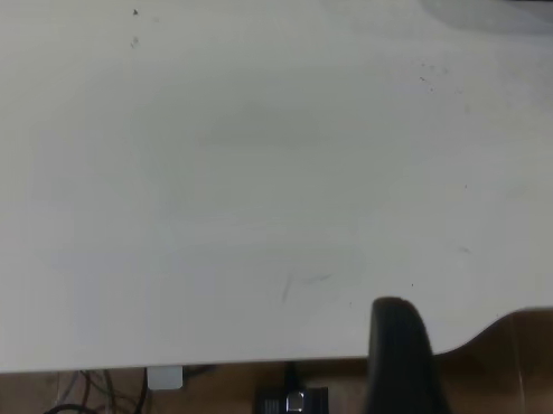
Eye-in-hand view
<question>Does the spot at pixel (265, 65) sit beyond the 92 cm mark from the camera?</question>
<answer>No.</answer>
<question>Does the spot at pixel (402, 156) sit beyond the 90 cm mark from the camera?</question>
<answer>No.</answer>
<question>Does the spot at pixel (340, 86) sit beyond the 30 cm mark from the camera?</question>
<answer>Yes.</answer>
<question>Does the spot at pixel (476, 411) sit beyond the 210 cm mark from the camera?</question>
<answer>No.</answer>
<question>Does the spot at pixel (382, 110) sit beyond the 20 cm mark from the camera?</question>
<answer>Yes.</answer>
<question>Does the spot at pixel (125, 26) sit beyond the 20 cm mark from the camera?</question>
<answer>Yes.</answer>
